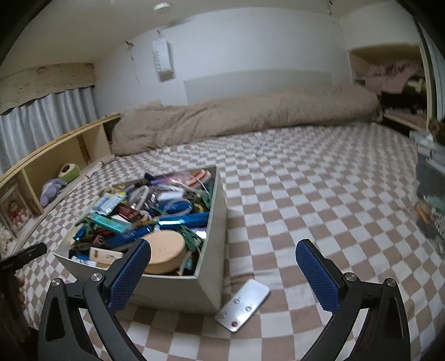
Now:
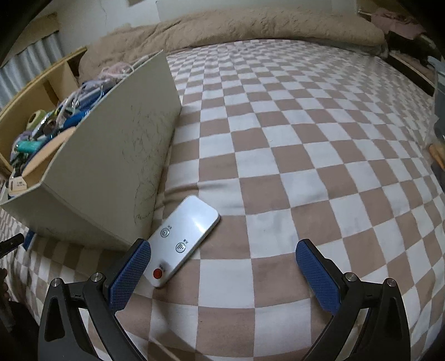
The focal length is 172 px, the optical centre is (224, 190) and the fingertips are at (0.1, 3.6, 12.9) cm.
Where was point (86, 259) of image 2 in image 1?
[165, 319]
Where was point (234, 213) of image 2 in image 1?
[277, 288]
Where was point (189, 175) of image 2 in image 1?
[246, 266]
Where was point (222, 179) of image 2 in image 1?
[268, 269]
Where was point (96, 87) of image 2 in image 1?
[169, 190]
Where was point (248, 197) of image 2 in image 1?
[285, 278]
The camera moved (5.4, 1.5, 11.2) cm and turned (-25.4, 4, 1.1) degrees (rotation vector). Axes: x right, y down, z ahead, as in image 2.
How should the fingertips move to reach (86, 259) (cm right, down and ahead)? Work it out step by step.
Match in image 1: (165, 319)
Lens distortion: too large to triangulate
Depth ≈ 13.6 cm
Right of the camera ≈ -15.6 cm
Down from the camera ≈ 7.8 cm
From the fingertips = (right, down, depth) - fingertips = (-15.6, 7.8, 13.6) - (0.1, 3.6, 12.9) = (-15.7, 4.2, 0.7) cm
Between the fingers? no
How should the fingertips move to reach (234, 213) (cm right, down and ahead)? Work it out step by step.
Match in image 1: (277, 288)
Lens distortion: too large to triangulate
Depth ≈ 14.4 cm
Right of the camera = (x - centre x) * depth / focal length = (234 - 224) * 14.4 / 172 = 0.8 cm
Down from the camera = (y - centre y) * depth / focal length = (213 - 190) * 14.4 / 172 = 1.9 cm
From the fingertips = (right, down, depth) - fingertips = (0.8, 1.9, 14.4) - (0.1, 3.6, 12.9) = (0.7, -1.7, 1.5) cm
Between the fingers? no
